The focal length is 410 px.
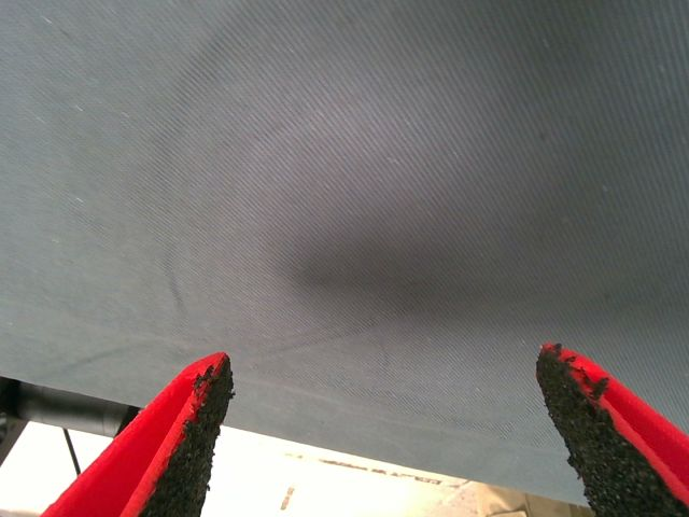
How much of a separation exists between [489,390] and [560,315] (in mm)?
52

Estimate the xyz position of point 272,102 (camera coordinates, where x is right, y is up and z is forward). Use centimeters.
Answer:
(-1.9, 3.6, 10.0)

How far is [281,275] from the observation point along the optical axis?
139mm

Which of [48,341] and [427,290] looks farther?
[48,341]

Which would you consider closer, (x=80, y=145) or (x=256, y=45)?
(x=256, y=45)

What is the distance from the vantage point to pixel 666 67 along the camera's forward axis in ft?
0.285

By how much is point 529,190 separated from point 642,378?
4.09 inches

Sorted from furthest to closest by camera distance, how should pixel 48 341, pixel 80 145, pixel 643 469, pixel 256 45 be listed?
pixel 48 341, pixel 80 145, pixel 256 45, pixel 643 469

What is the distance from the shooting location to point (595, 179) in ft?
0.343

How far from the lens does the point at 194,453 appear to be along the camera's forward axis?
0.076m

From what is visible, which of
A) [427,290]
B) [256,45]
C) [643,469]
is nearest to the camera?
[643,469]

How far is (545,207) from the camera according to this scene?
0.366 ft

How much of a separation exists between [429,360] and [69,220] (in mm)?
136

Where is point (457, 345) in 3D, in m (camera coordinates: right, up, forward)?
(0.040, -0.035, 0.155)

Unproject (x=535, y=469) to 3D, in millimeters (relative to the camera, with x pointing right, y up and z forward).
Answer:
(97, -114, 216)

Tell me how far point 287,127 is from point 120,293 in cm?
9.7

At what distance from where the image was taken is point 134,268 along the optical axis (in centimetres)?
14.3

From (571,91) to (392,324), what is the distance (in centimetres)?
9.2

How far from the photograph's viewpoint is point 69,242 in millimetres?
138

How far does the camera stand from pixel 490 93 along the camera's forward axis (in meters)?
0.094

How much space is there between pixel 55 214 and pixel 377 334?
11.5 centimetres

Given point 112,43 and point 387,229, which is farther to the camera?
point 387,229

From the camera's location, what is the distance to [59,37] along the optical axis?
95 mm
